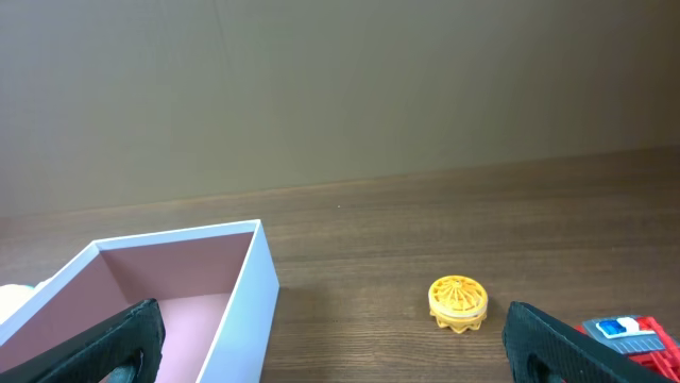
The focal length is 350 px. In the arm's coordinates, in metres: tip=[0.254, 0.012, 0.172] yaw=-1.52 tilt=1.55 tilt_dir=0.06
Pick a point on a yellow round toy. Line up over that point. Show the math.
Yellow round toy: pixel (459, 299)
Spot straight below the gripper: below the picture
Offset right in the picture ≈ 0.087 m
Offset up in the picture ≈ 0.167 m
Picture right, in the arm's axes = (cos(yaw), sin(yaw)) = (cos(-1.52), sin(-1.52)) = (0.051, -0.999)
Picture up, in the arm's axes = (-sin(yaw), cos(yaw)) = (0.999, 0.051)
Move = offset right · picture right + offset up · picture up = 0.087 · (0.051, -0.999) + 0.167 · (0.999, 0.051) = (0.171, -0.078) m
Target = tip + move = (0.254, 0.012) + (0.171, -0.078) = (0.425, -0.066) m
Distance to move = √(0.171² + (-0.078)²) = 0.188 m
Lined up already (within 0.02 m)? 0.188 ≥ 0.02, so no
